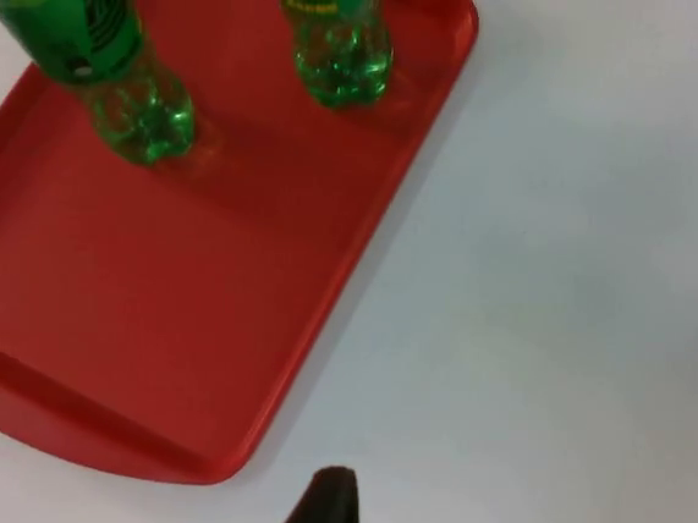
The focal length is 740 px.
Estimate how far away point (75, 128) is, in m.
0.489
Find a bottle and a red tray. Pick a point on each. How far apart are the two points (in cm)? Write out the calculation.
Bottle: pixel (91, 45), depth ≈ 36.0 cm
Red tray: pixel (169, 292), depth ≈ 45.2 cm
Gap in the image plane ≈ 11.6 cm
Depth gap = 45.2 - 36.0 = 9.2 cm
Distance = sqrt(gap in the image plane^2 + depth gap^2) = sqrt(11.6^2 + 9.2^2) = 14.8 cm
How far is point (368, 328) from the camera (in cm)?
44.1
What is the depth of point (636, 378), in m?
0.422
